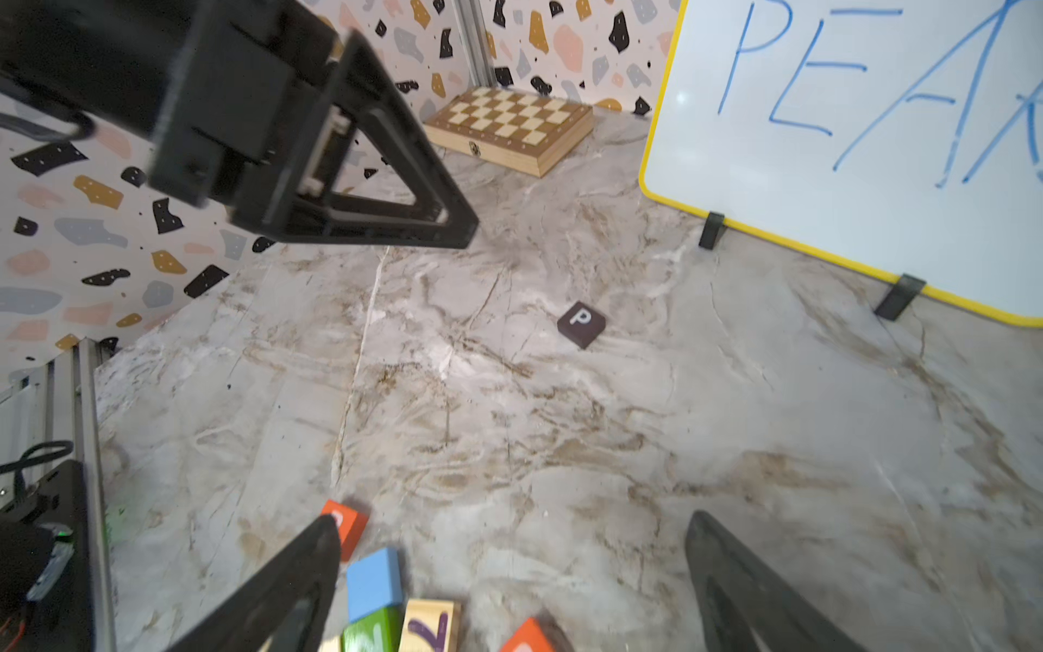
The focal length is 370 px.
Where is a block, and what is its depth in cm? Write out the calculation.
Pixel: (375, 580)
Endpoints: (347, 588), (400, 581)
Size in the image = √((400 - 347)² + (588 - 581)²) = 53 px
True size ≈ 3.4 cm
Distance from the camera = focal length × true size / size in the image = 370 × 3.4 / 53 = 23.7 cm
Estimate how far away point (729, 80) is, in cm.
30.1
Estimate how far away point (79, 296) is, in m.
0.467
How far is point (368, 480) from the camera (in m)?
0.287
